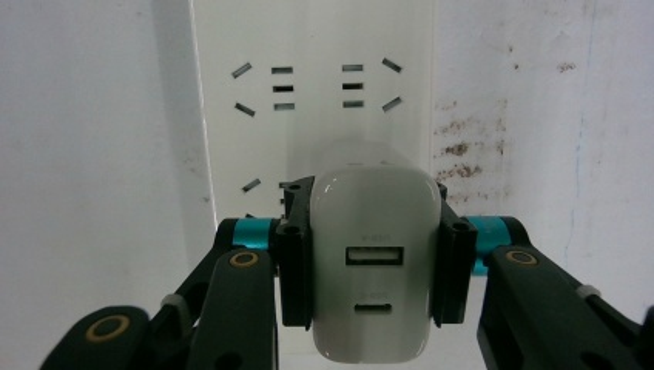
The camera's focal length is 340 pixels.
How far back from the lens is the white USB charger at (375,267) (cm)? 8.0 cm
Which of these two is further from the camera: the point at (48,43), the point at (602,221)? The point at (602,221)
Depth to the point at (22,153), please. [cm] 15.1 cm
Need depth of the point at (503,148) from the camera. [cm] 15.8 cm
Which is further off, the point at (111,338) or the point at (573,117)? The point at (573,117)
Along the viewing direction, how far away is the point at (142,158) (cm)? 15.3 cm
Estimate the true distance between the point at (22,153) and the point at (503,148). [cm] 22.1 cm
